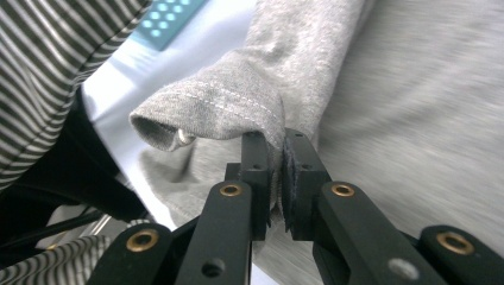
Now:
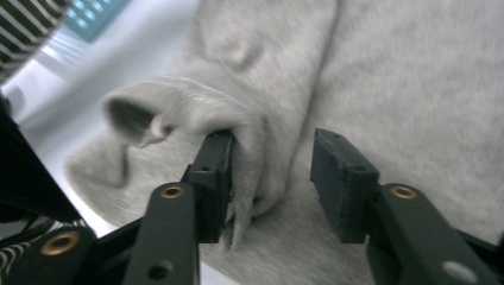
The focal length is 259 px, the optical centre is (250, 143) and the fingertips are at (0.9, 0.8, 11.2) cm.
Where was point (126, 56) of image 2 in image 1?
[191, 59]
